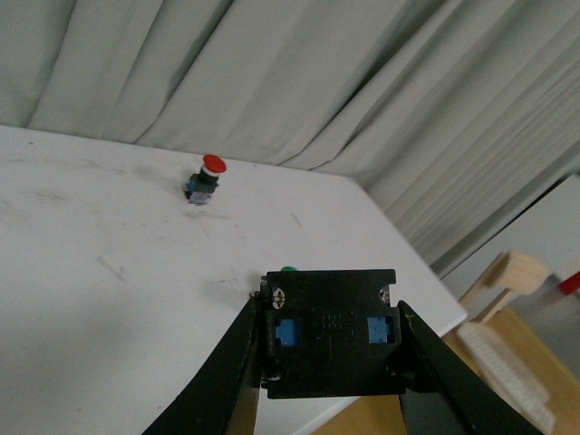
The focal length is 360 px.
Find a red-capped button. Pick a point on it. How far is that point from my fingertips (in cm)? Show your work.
Where the fingertips would meet: pixel (322, 298), depth ~ 10.2 cm
Red-capped button: pixel (214, 163), depth ~ 53.5 cm
Forward = object depth - fingertip depth = 53.5 - 10.2 = 43.3 cm
Right of the fingertips ~ -12.2 cm
Down from the fingertips ~ -10.9 cm
Straight-line distance = sqrt(forward**2 + right**2 + down**2) = sqrt(43.3**2 + (-12.2)**2 + (-10.9)**2) = 46.3 cm
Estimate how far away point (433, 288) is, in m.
0.85
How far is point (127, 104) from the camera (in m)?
0.50
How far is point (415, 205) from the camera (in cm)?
113.5
